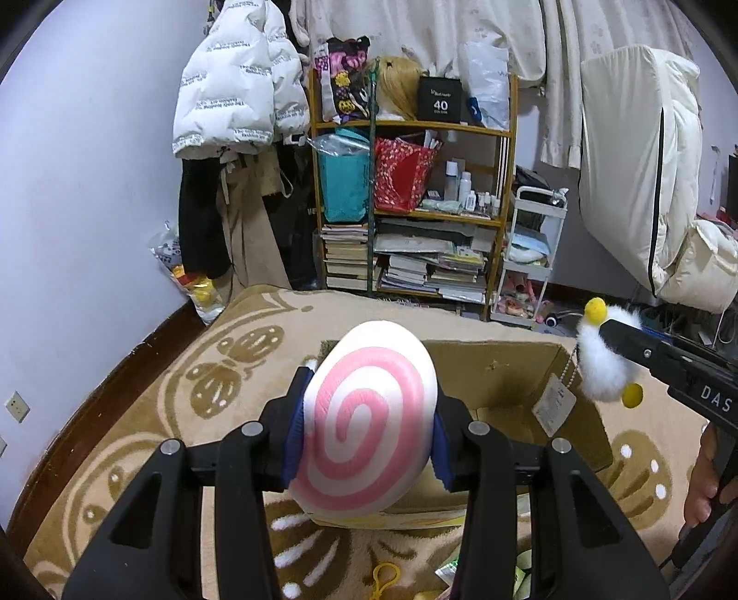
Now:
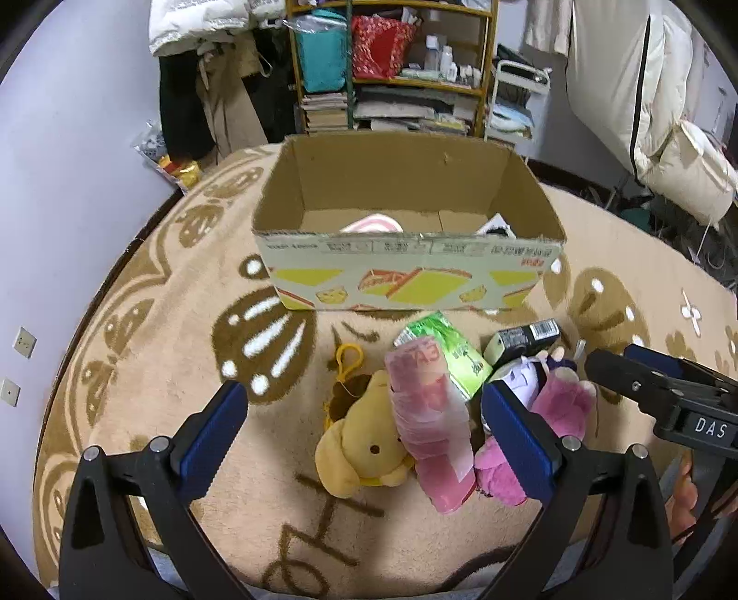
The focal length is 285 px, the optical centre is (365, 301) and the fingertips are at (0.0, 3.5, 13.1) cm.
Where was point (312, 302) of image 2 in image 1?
[348, 529]
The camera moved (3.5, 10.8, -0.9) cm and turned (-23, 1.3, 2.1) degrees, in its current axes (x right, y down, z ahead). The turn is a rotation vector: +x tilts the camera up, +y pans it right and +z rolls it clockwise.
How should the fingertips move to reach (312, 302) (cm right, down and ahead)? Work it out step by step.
Match in image 1: (348, 529)
Lens distortion: too large to triangulate
Depth: about 26.1 cm
Right of the camera = (x - centre x) * depth / focal length = (312 - 365) * 26.1 / 285 = -4.9 cm
Down from the camera = (y - centre y) * depth / focal length = (302 - 301) * 26.1 / 285 = 0.1 cm
From the fingertips = (right, down, depth) - fingertips = (-4.9, 0.1, 26.1) - (0.0, 3.5, 13.1) = (-4.9, -3.4, 13.0) cm
Would the fingertips close on that exact spot? no
